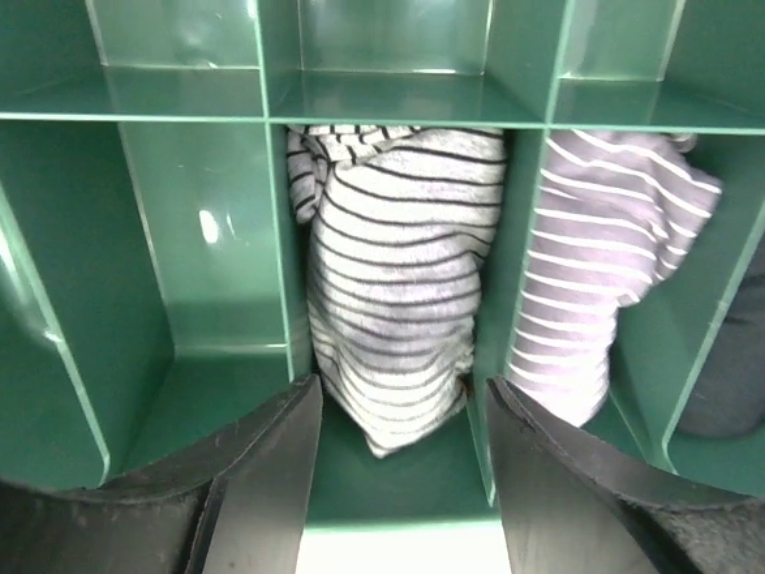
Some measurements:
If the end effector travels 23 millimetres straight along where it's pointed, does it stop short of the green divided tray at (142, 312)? Yes.
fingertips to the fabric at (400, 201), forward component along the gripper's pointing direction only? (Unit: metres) 0.025
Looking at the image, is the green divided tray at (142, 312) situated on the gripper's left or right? left
